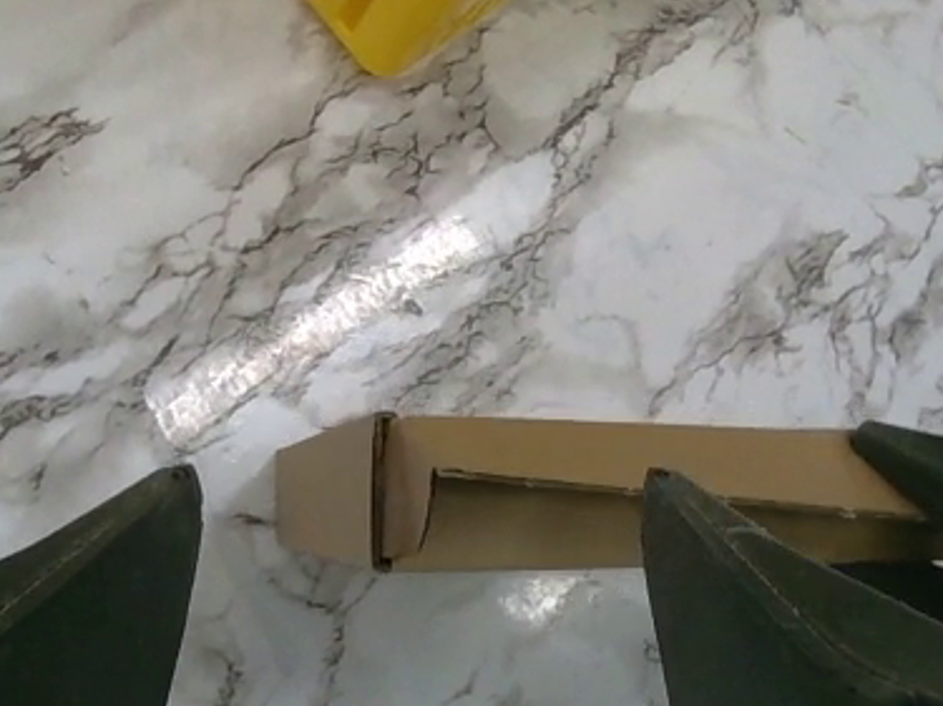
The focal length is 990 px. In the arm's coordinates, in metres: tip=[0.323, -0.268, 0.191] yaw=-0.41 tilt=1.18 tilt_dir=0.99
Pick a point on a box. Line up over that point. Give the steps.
Box: pixel (388, 493)
Where the gripper would land: (225, 568)
Gap right in the picture ~ 0.012 m
Gap up in the picture ~ 0.007 m
Picture right, in the arm's axes = (cos(yaw), sin(yaw)) = (cos(-0.41), sin(-0.41)) = (0.917, -0.399)
Picture up, in the arm's axes = (-sin(yaw), cos(yaw)) = (0.399, 0.917)
Move = gap right * picture right + gap up * picture up = 0.012 * (0.917, -0.399) + 0.007 * (0.399, 0.917) = (0.014, 0.002) m
Goal = tip + move = (0.323, -0.268) + (0.014, 0.002) = (0.337, -0.266) m
Distance to move = sqrt(0.014**2 + 0.002**2) = 0.014 m
Lined up before the move (within 0.02 m)? 0.014 < 0.02, so yes
